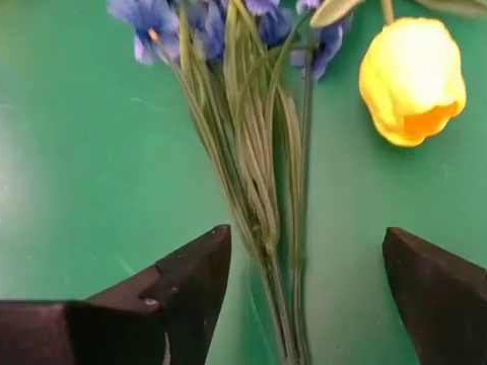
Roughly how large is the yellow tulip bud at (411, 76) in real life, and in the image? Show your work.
True size ≈ 4.5 cm
Edges: (389, 23), (436, 133)
Size in pixels = √((436 - 389)² + (133 - 23)²) = 120 px
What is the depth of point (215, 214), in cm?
13.9
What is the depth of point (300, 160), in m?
0.137
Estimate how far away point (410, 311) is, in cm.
8.8
